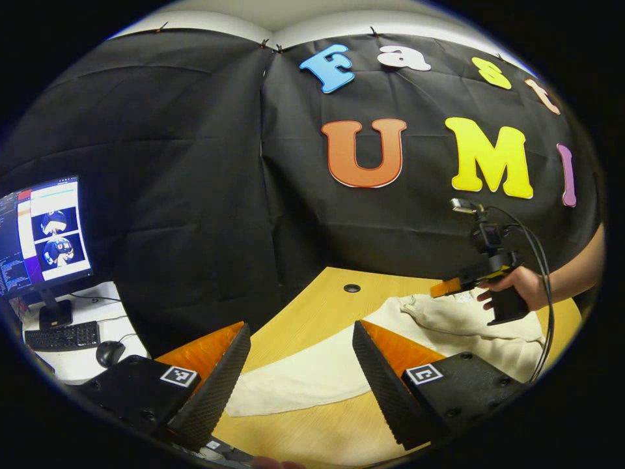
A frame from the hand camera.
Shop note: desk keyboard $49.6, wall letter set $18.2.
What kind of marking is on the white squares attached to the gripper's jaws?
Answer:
They carry black-and-white square marker patterns.
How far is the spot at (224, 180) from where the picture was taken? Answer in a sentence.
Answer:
I'd say 68.0cm.
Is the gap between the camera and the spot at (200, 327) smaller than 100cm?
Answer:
Yes.
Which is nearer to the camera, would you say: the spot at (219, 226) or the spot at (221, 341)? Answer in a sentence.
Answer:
The spot at (221, 341) is the nearer one.
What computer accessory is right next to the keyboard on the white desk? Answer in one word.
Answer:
Mouse
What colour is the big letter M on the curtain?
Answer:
The letter M is yellow.
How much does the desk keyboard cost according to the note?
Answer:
$49.6
